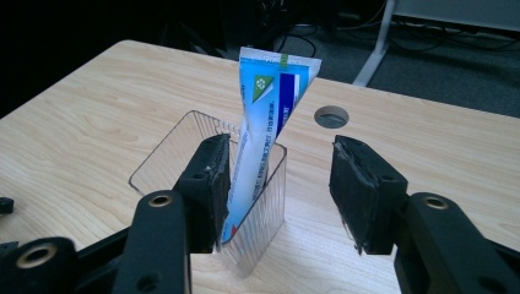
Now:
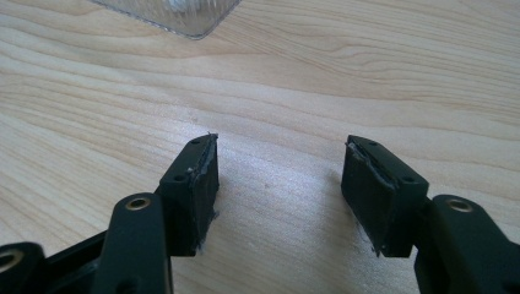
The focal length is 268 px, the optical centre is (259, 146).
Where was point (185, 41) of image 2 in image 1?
[237, 278]
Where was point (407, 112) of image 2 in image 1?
out of view
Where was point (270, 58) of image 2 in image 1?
out of view
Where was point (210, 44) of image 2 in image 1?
[251, 282]
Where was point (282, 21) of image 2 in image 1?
[294, 262]
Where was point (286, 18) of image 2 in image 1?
[297, 260]
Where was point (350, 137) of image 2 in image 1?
on the gripper
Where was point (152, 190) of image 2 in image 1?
on the gripper
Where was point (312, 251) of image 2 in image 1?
out of view
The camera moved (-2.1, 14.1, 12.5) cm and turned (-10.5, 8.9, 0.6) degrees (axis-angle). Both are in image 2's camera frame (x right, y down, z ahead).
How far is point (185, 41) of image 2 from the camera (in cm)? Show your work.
Match in image 1: (237, 278)
Lens distortion: small
Without the rotation = (237, 278) rotated by (10.5, -8.9, -0.6) degrees = (198, 224)
Parallax in y = 224 - 41 = 183 px
Pixels from centre = 224 - 146 = 78 px
Depth = (focal length · move down - pixels from centre · move ahead) / parallax = (268 · 14.1 - 78 · 12.5) / 183 = (3778.8 - 975) / 183 = 2803.8 / 183 = 15.3 cm
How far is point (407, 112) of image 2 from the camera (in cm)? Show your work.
Match in image 1: out of view, so can't triangulate
Depth by eye ≈ 12.7 cm
